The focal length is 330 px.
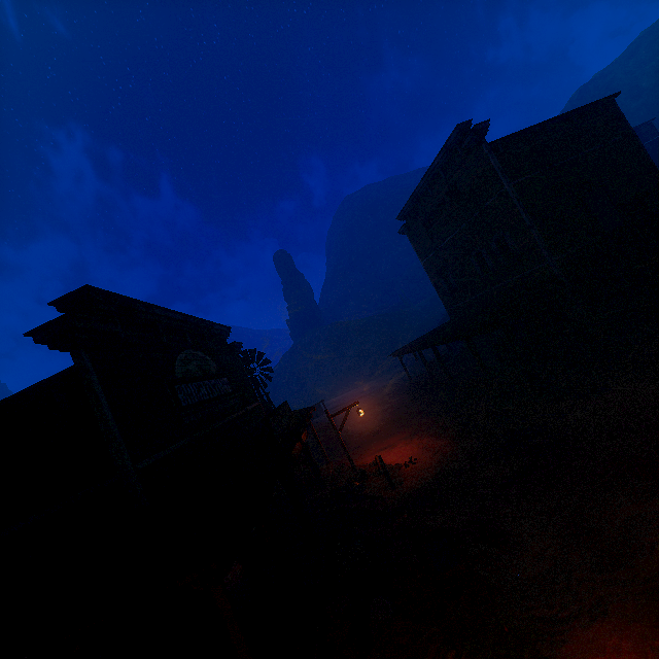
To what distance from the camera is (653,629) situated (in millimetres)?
4539

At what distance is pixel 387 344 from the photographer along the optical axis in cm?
5816

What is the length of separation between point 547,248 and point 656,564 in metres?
13.0

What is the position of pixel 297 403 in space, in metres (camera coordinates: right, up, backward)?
(-6.76, -15.33, -68.62)

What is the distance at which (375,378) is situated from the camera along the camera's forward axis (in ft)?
174

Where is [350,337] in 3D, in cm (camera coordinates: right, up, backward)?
(410, -150, -6406)

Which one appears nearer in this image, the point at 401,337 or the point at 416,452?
the point at 416,452

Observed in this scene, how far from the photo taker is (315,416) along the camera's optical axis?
32.7 meters

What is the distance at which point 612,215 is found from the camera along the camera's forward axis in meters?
19.1

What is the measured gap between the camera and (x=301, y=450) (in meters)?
11.0

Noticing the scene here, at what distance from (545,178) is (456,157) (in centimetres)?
439

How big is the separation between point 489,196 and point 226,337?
1470cm

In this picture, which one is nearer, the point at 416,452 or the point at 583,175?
the point at 416,452

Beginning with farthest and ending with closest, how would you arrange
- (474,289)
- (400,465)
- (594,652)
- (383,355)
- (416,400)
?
(383,355) → (416,400) → (474,289) → (400,465) → (594,652)

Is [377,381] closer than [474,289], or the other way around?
[474,289]

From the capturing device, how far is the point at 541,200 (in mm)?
15344

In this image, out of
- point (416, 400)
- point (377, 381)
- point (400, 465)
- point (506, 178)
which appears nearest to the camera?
point (400, 465)

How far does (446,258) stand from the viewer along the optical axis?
22.0 meters

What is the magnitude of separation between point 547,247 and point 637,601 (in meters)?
13.7

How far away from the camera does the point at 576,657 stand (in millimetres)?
4633

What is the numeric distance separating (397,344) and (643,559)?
5243 cm

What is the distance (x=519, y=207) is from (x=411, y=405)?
14279 millimetres

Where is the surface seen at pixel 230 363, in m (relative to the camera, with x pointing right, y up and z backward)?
(-4.41, -1.53, -14.62)
